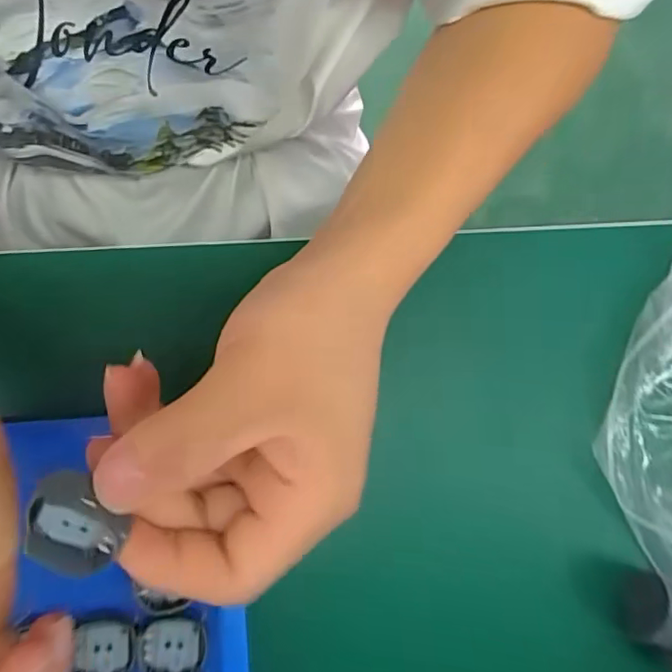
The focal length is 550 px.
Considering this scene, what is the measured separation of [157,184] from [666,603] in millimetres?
334

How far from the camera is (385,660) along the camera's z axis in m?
0.628

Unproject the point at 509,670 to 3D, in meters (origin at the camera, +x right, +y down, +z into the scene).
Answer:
(0.146, 0.298, 0.562)

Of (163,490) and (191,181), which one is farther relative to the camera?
(191,181)

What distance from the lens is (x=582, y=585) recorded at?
0.523 metres

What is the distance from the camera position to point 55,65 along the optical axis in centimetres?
23.3

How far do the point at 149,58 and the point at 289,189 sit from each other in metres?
0.138

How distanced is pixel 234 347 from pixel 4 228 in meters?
0.278

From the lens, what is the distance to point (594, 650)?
1.686 ft

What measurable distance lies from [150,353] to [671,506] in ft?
0.854

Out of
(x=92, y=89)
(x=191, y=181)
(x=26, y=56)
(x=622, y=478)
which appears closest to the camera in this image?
(x=26, y=56)

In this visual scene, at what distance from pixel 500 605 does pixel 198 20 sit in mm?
564

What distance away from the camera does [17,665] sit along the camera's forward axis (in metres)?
0.151

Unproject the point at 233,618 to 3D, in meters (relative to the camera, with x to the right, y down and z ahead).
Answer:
(-0.045, 0.113, 0.230)

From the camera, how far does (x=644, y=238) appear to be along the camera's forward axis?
1.020 feet

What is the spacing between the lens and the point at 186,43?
9.50 inches

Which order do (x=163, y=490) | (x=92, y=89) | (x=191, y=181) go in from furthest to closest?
(x=191, y=181) > (x=92, y=89) > (x=163, y=490)

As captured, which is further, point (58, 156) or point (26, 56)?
point (58, 156)

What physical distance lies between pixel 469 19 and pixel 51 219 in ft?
0.917

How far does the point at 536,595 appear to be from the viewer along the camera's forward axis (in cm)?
55.6

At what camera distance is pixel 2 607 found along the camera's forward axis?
175 millimetres

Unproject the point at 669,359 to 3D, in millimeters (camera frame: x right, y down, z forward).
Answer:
(149, 8, 287)

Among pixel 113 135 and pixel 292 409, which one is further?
pixel 113 135
